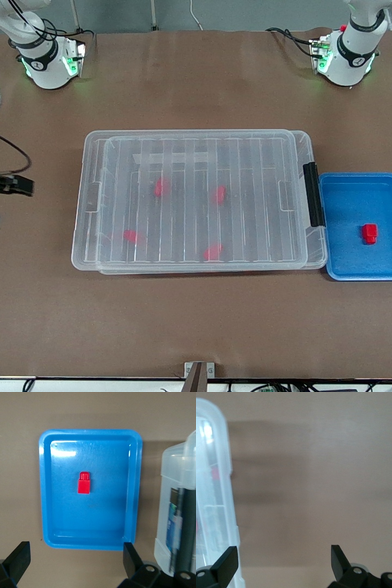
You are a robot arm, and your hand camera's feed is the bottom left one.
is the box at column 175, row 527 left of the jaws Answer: nope
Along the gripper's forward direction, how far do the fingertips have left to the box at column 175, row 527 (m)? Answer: ~0.139 m
